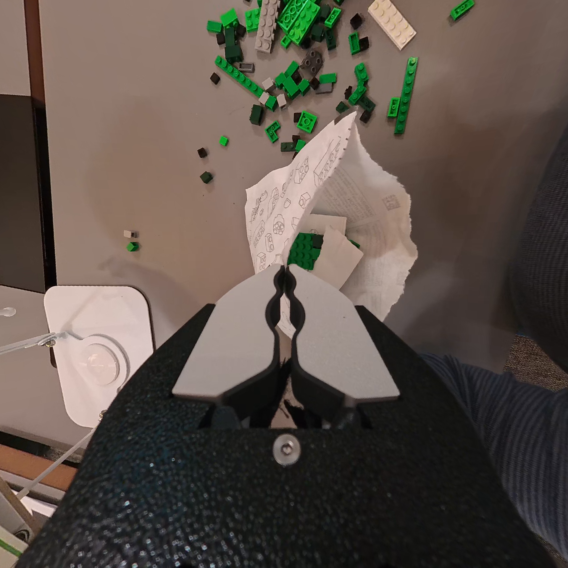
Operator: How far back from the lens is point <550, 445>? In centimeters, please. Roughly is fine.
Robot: 16 cm
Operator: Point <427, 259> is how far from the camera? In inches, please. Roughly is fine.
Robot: 10 in
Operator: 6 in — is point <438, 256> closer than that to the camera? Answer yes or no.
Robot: no
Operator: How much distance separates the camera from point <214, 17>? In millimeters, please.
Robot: 247 mm
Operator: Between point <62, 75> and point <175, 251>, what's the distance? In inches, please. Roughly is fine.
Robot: 10 in
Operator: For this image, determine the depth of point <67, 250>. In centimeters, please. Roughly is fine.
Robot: 33 cm
